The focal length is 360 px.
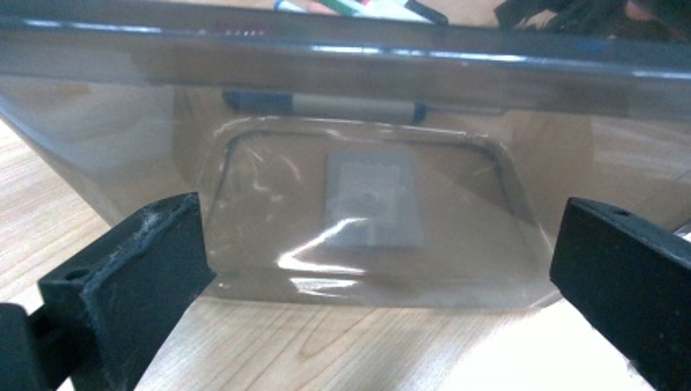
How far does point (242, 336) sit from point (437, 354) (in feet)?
0.284

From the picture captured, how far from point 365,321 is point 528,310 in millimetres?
81

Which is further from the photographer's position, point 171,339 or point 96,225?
point 96,225

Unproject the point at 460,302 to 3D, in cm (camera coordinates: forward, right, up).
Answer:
(17.1, 5.6, -5.2)

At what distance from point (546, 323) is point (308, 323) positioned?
11.3 centimetres

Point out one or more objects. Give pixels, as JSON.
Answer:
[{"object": "marker", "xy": [326, 103]}, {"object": "container", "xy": [367, 163]}]

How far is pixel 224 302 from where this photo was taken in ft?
0.532

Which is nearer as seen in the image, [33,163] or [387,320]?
[387,320]

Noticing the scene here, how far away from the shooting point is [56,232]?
17.6 cm

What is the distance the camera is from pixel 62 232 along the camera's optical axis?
176 millimetres

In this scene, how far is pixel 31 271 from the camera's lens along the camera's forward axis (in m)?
0.163

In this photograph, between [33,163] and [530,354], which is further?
[33,163]

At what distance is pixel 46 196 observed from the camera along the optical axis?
18.8 centimetres

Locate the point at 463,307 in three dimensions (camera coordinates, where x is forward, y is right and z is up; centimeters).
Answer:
(17.0, 5.7, -5.4)

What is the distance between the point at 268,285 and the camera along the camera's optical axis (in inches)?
6.57

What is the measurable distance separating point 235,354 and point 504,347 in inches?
4.70

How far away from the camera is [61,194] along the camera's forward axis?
19.0 centimetres

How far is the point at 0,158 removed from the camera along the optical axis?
0.666ft
